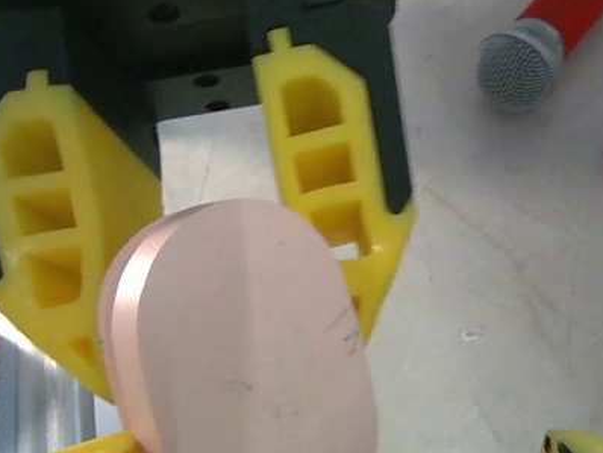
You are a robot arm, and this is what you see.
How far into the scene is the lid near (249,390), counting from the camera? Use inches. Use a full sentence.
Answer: The lid near (249,390) is at a depth of 3 in.
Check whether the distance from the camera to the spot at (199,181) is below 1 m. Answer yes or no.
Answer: yes
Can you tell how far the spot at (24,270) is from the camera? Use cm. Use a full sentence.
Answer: The spot at (24,270) appears at a camera distance of 11 cm.
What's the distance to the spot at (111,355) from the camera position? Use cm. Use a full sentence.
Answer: The depth of the spot at (111,355) is 9 cm.
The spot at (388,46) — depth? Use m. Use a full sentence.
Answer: The spot at (388,46) is at a depth of 0.11 m.
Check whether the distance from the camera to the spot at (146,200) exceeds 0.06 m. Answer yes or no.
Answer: yes
